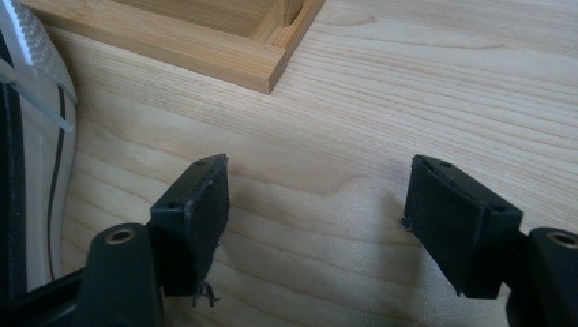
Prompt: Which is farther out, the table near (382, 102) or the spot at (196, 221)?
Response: The table near (382, 102)

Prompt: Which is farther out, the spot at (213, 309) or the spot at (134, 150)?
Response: The spot at (134, 150)

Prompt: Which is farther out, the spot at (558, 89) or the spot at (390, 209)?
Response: The spot at (558, 89)

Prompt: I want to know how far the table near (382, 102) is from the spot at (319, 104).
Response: 2.8 cm

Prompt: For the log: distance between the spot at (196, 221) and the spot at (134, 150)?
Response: 7.0 cm

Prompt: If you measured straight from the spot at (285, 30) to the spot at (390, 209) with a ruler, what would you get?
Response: 9.6 cm

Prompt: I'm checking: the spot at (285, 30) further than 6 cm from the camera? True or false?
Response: True

